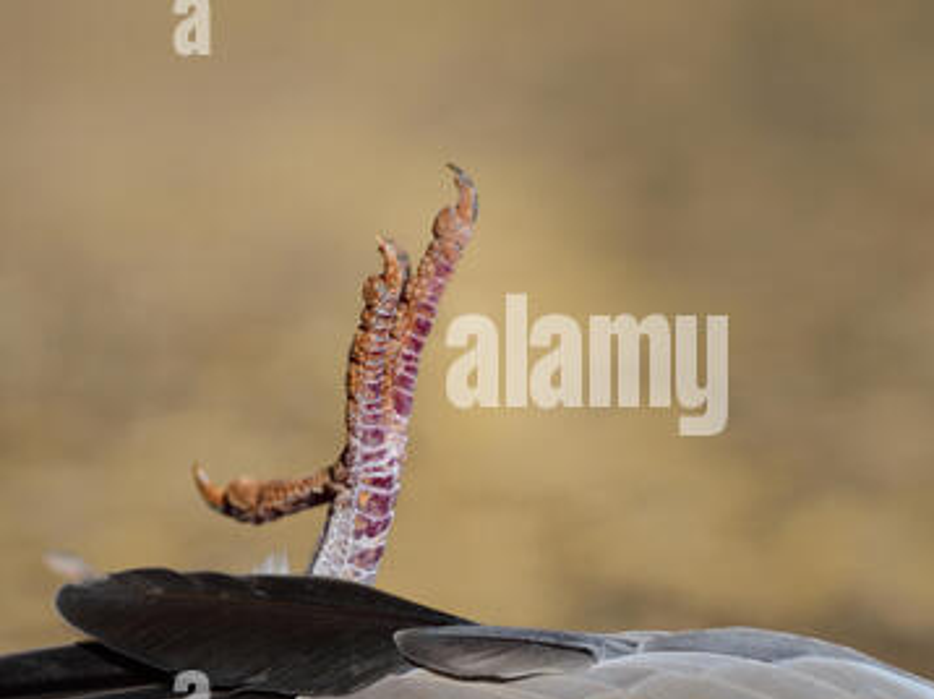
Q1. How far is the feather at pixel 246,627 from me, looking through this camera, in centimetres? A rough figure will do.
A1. Approximately 24 centimetres.

